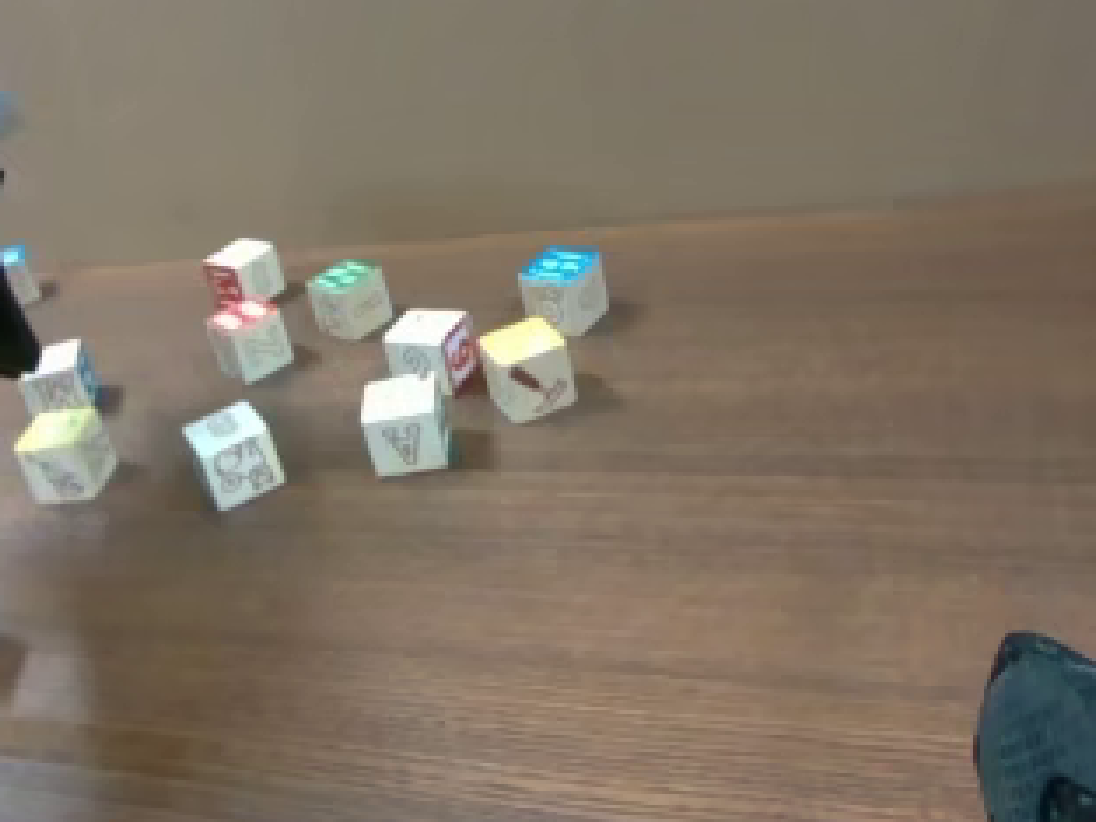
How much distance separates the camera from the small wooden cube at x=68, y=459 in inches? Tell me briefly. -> Depth: 19.3 inches.
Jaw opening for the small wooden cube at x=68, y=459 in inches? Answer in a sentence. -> It measures about 1.4 inches.
